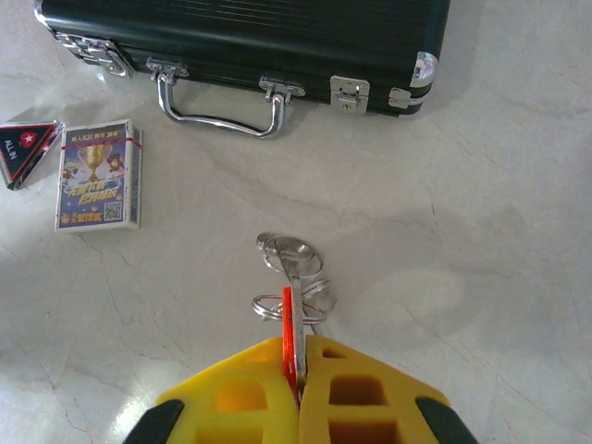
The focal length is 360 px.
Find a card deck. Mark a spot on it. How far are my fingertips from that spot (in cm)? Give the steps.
Where the fingertips would meet: pixel (297, 360), depth: about 9.3 cm
Card deck: pixel (97, 174), depth: about 28.2 cm
Ahead = object depth - fingertip depth = 28.2 - 9.3 = 18.9 cm
Right of the fingertips: about -15.3 cm
Down from the fingertips: about -7.3 cm
Distance = sqrt(ahead^2 + right^2 + down^2) = sqrt(18.9^2 + (-15.3)^2 + (-7.3)^2) = 25.4 cm
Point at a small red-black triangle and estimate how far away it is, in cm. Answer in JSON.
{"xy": [23, 148], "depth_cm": 30.8}
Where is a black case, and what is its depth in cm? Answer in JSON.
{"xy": [250, 37], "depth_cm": 24.0}
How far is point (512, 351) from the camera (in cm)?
23.8
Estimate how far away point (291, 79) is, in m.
0.260
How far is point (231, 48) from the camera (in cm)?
24.7
